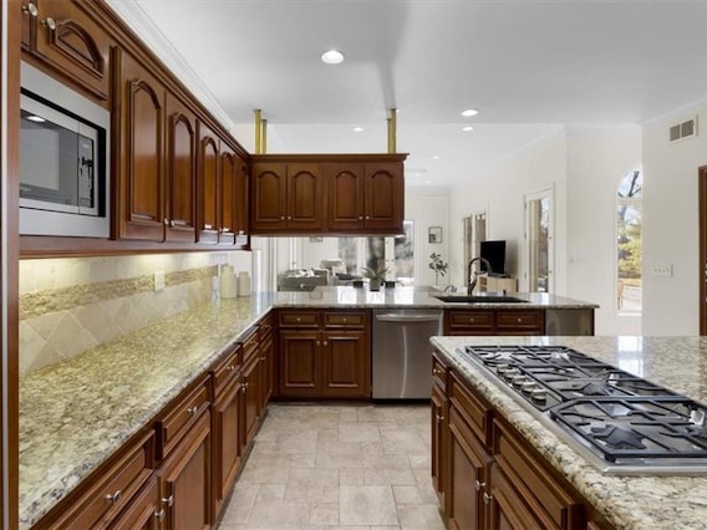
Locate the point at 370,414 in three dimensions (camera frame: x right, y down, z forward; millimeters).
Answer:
(143, 1239, 3405)

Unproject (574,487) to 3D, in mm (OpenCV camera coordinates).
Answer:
(449, 451, 824)

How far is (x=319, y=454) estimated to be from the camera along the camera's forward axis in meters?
2.74

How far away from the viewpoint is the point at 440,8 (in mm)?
2302

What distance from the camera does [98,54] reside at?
142cm

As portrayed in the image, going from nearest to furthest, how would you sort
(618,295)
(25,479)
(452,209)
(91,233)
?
(25,479) < (91,233) < (618,295) < (452,209)

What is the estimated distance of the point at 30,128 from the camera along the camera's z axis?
110 cm

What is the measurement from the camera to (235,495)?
2295 mm

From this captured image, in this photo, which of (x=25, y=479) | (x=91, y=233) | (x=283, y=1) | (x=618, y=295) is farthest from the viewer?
(x=618, y=295)

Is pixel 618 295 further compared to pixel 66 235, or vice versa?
pixel 618 295

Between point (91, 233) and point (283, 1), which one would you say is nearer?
point (91, 233)

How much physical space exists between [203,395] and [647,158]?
16.8 feet

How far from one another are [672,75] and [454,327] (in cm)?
266

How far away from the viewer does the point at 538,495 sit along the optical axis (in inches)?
39.3

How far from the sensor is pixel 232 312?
297 centimetres

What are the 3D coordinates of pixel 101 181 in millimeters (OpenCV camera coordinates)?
(-851, -284, 1424)

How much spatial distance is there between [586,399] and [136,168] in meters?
1.76

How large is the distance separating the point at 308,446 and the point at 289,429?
1.00 ft

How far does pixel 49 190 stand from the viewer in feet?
3.82

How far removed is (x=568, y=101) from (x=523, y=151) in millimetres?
3017

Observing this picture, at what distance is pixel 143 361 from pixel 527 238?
20.1ft

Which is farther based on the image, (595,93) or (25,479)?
(595,93)

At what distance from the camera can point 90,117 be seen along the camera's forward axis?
1.36 m
